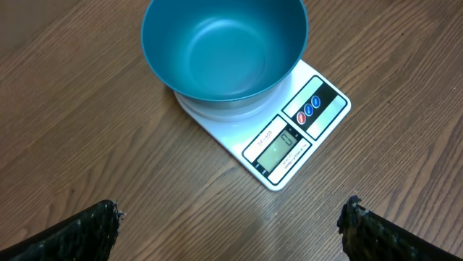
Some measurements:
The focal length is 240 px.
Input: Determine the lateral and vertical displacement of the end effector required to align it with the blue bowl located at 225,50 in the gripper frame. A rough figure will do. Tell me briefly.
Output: The gripper should go 1cm left and 3cm up.
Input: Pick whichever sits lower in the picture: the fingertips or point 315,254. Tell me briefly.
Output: In the picture, point 315,254 appears lower than the fingertips.
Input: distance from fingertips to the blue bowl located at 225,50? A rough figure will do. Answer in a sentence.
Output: The separation between the fingertips and the blue bowl located at 225,50 measures 24cm.
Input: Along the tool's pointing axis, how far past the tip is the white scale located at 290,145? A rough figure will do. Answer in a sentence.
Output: Counting only the direction the gripper points, the white scale located at 290,145 is ahead of the jaw tips by 17cm.
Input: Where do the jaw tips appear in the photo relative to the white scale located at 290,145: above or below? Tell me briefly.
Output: In the photo, the jaw tips are below the white scale located at 290,145.
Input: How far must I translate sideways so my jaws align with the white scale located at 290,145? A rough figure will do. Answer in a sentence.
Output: Lining my fingers up with the white scale located at 290,145 takes a sideways move of 7cm right.
